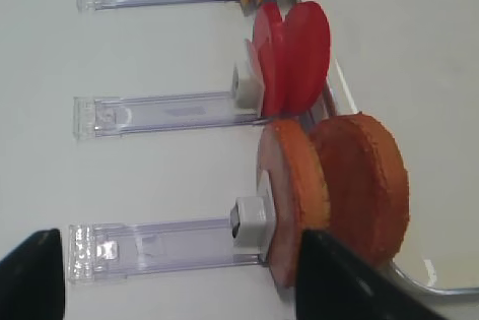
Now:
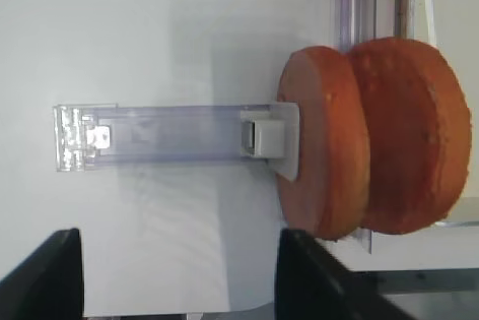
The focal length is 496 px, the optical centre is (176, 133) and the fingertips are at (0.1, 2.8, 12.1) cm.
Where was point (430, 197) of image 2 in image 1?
[383, 192]
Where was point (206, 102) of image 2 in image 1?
[199, 218]
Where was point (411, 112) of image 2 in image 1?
[348, 144]
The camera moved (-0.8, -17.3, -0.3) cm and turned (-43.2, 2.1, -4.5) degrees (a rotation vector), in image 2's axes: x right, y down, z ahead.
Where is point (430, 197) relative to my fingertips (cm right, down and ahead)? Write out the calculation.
Same point in image 1: (383, 192)
Lens distortion: small
Without the rotation = (383, 192) rotated by (43.2, -2.1, 4.5) degrees = (414, -208)
Disparity in y = -208 − 197 = -405 px
Pixels from centre = -208 − 133 = -341 px
Depth = (focal length × move down − pixels from centre × move ahead) ÷ disparity = (496 × (-17.3) − (-341) × (-0.3)) ÷ (-405) = (-8580.8 − 102.3) ÷ (-405) = -8683.1 ÷ (-405) = 21.4 cm
Right of the camera ≈ 10.8 cm
Down from the camera ≈ 2.7 cm
From the fingertips = (right, down, depth) − fingertips = (10.8, 2.7, 21.4) − (0.1, 2.8, 12.1) = (10.7, -0.1, 9.3) cm
Between the fingers? no
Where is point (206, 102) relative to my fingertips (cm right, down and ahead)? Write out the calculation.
Same point in image 1: (199, 218)
Lens distortion: small
Without the rotation = (199, 218) rotated by (43.2, -2.1, 4.5) degrees = (192, -193)
Disparity in y = -193 − 102 = -295 px
Pixels from centre = -193 − 133 = -326 px
Depth = (focal length × move down − pixels from centre × move ahead) ÷ disparity = (496 × (-17.3) − (-326) × (-0.3)) ÷ (-295) = (-8580.8 − 97.8) ÷ (-295) = -8678.6 ÷ (-295) = 29.4 cm
Right of the camera = (x − centre x) × depth ÷ focal length = (206 − 176) × 29.4 ÷ 496 = 1.8 cm
Down from the camera = (y − centre y) × depth ÷ focal length = (102 − 133) × 29.4 ÷ 496 = -1.8 cm
From the fingertips = (right, down, depth) − fingertips = (1.8, -1.8, 29.4) − (0.1, 2.8, 12.1) = (1.7, -4.6, 17.3) cm
Between the fingers? no
